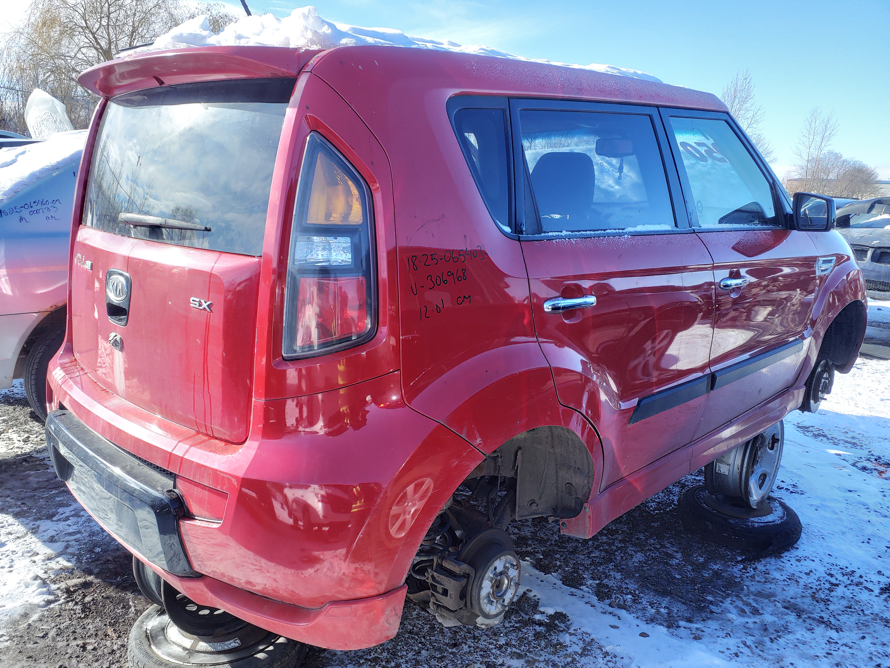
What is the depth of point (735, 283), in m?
2.31
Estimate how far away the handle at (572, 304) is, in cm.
164.9
